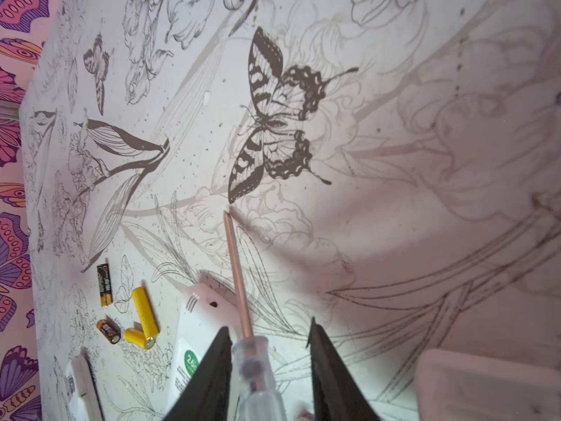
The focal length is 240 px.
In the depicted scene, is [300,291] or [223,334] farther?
[300,291]

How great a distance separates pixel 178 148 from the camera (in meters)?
0.174

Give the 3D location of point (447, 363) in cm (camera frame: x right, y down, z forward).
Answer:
(5.8, 5.0, 8.8)

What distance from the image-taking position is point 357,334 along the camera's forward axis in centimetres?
10.6

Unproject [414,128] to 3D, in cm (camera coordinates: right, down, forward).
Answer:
(4.9, -2.9, 9.0)

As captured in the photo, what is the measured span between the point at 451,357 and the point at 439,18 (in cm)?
11.0

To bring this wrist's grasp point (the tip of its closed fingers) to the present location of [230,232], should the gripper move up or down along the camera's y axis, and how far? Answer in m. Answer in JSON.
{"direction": "up", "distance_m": 0.036}

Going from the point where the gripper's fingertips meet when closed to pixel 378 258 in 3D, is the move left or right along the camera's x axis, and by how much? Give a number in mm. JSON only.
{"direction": "right", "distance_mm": 46}

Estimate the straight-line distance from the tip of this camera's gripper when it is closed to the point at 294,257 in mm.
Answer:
39

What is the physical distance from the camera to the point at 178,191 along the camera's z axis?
177 millimetres

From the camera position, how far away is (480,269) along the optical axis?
82mm

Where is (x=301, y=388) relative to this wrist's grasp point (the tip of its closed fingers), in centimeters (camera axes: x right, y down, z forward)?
(1.6, 3.7, 2.9)

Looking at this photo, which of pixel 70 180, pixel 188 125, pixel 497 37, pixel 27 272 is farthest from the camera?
pixel 27 272

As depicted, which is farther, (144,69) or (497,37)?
(144,69)

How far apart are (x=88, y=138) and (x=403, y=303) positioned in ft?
1.193

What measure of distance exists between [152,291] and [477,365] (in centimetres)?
22.0

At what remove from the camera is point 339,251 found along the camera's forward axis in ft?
0.356

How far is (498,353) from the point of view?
0.080 m

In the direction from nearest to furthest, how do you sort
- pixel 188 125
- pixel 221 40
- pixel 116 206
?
1. pixel 221 40
2. pixel 188 125
3. pixel 116 206

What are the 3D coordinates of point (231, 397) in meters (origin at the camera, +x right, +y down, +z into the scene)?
(-0.024, 0.085, 0.116)

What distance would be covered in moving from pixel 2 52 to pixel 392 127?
73.4 centimetres

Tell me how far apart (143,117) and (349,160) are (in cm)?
19.0

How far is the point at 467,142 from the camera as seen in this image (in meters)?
0.082

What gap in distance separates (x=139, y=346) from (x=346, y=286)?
0.202 m

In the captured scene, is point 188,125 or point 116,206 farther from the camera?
point 116,206

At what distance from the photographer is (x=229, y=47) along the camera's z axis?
5.52 inches

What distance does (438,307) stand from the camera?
0.291 ft
